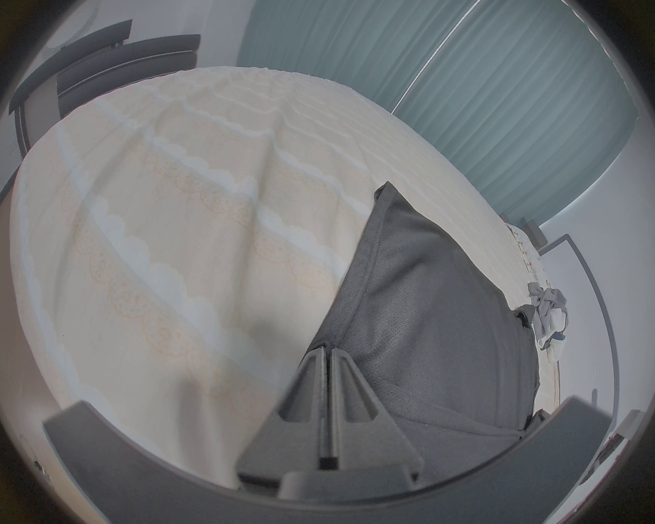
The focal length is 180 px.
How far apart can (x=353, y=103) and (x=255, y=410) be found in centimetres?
77.1

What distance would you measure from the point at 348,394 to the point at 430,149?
3.063 ft

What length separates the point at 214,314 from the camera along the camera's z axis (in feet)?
0.250

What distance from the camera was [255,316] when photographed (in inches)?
3.37

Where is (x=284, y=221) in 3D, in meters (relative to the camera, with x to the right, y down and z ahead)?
(-0.029, -0.029, 0.121)

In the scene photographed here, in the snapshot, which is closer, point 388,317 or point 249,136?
point 388,317

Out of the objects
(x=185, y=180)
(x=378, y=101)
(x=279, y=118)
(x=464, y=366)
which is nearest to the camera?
(x=185, y=180)

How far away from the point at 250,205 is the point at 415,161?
424 mm

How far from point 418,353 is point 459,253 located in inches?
6.69

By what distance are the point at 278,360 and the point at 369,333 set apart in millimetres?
57

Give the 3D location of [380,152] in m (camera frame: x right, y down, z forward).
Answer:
(0.100, -0.201, 0.285)

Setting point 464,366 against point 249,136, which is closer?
point 464,366

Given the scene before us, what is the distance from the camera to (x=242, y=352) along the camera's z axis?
0.075 m

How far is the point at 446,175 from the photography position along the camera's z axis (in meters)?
0.478

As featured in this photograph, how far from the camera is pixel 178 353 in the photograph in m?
0.061

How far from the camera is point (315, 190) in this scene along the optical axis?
15.1 centimetres

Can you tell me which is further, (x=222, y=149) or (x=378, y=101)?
(x=378, y=101)

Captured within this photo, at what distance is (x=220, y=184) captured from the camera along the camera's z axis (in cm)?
11.0

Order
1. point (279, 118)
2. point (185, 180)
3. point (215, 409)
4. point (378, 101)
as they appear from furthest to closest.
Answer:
1. point (378, 101)
2. point (279, 118)
3. point (185, 180)
4. point (215, 409)

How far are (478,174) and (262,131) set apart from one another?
5.585 feet

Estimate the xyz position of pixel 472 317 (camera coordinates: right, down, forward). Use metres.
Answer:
(0.168, 0.063, 0.163)

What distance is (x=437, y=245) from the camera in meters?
0.191

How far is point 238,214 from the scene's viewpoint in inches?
4.13
